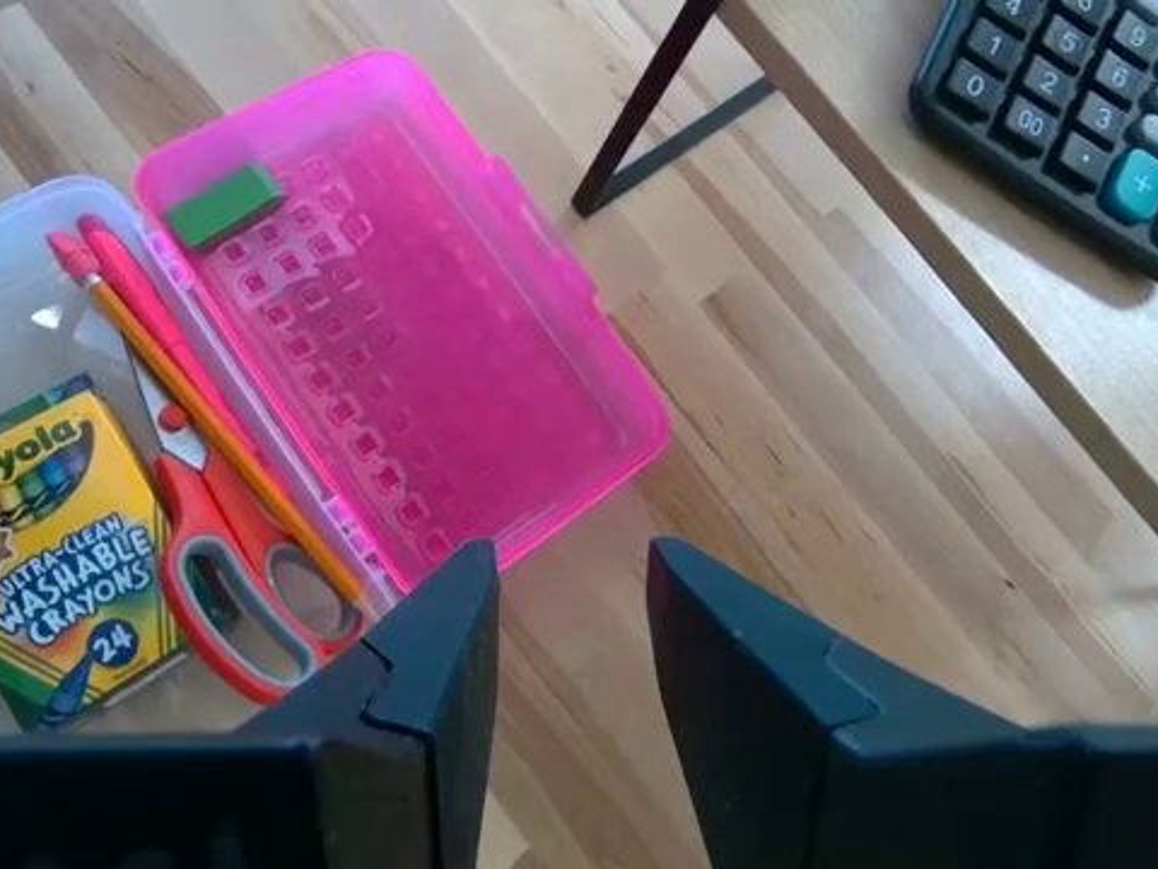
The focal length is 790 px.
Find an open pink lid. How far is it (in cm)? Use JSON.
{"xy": [423, 339], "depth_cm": 34.9}
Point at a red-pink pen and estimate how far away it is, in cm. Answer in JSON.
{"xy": [104, 261], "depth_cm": 30.6}
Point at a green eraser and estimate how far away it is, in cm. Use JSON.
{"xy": [225, 206], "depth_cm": 33.6}
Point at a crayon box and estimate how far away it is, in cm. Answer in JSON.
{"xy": [49, 568], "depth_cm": 26.4}
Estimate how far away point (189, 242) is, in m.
0.329
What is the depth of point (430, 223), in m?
0.364
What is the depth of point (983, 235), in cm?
25.2
